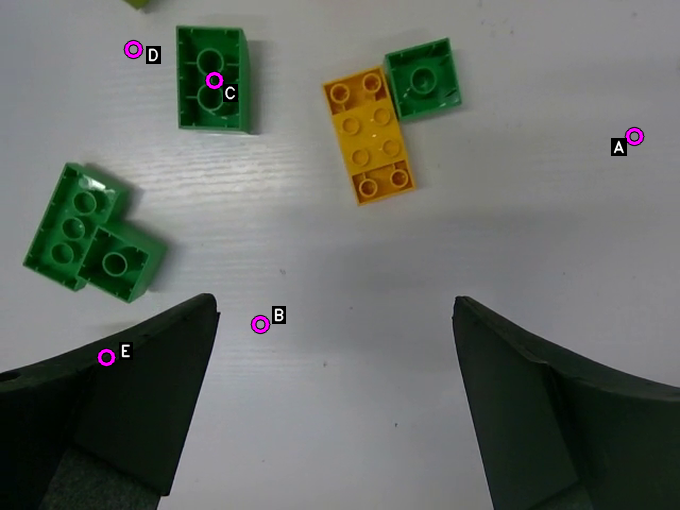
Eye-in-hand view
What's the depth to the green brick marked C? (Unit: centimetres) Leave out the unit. 20.3
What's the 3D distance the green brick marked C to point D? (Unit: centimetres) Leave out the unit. 5.5
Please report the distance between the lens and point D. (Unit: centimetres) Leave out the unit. 21.7
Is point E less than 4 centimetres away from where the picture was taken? No.
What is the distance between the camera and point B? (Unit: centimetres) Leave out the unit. 24.6
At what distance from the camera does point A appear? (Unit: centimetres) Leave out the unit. 22.7
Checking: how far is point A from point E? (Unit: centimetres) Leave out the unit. 26.5
